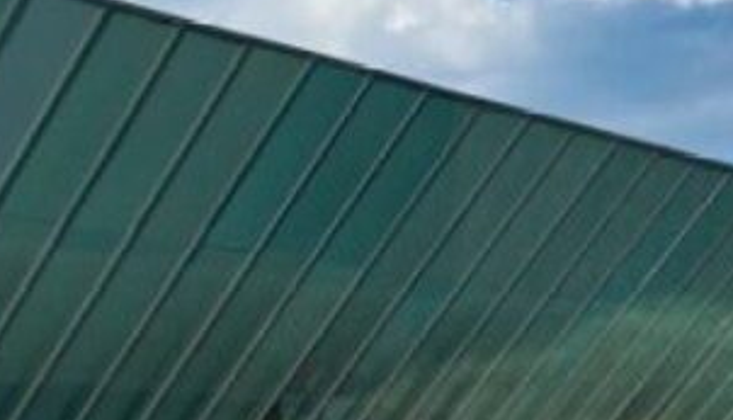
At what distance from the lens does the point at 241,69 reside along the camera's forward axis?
2518 cm

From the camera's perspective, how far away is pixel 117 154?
24.5m

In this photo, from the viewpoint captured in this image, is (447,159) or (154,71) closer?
(154,71)

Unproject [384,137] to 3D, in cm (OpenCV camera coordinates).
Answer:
(24, -96, 2762)

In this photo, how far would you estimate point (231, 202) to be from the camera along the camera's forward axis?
86.1 feet

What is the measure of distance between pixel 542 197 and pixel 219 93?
275 inches

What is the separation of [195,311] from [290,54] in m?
3.64

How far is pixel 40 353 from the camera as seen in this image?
2541 centimetres

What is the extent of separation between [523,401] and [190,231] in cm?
854

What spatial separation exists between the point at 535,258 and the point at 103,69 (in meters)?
9.51

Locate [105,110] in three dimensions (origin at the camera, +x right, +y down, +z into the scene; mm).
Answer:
(-2988, -1138, 24082)

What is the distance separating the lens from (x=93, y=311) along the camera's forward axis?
2562 centimetres

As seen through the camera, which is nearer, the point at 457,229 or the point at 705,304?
the point at 457,229

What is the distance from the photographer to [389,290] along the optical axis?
2931cm

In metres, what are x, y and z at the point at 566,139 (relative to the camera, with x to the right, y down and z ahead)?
(2.87, -1.01, 30.12)

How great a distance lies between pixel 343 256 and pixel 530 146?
3.33 m

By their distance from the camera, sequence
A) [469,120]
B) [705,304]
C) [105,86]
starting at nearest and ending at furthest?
[105,86] → [469,120] → [705,304]

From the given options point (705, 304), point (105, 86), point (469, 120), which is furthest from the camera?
point (705, 304)

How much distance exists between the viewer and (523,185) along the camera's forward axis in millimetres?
29998

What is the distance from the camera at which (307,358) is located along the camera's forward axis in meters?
28.9

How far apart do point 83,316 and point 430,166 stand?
5.58m

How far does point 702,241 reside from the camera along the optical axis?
33.8 metres

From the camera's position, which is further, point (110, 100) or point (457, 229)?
point (457, 229)
